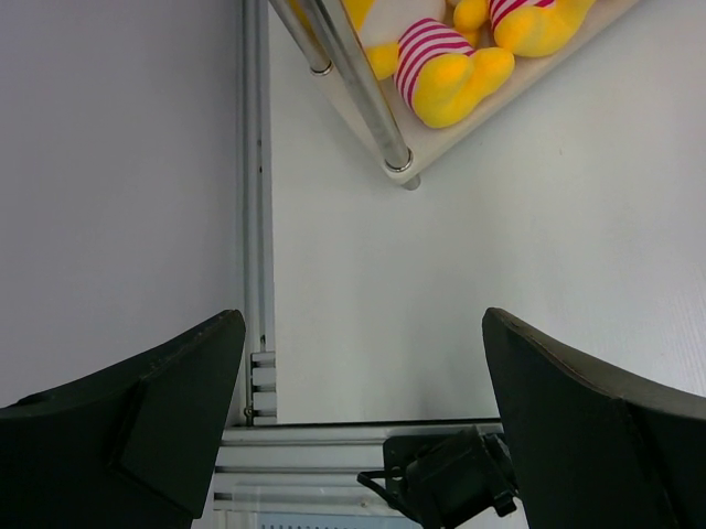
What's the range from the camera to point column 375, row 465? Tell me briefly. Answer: It's about 18.2 inches away.
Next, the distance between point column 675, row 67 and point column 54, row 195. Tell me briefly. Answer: ~24.1 inches
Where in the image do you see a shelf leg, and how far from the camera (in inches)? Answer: column 364, row 99, 12.9 inches
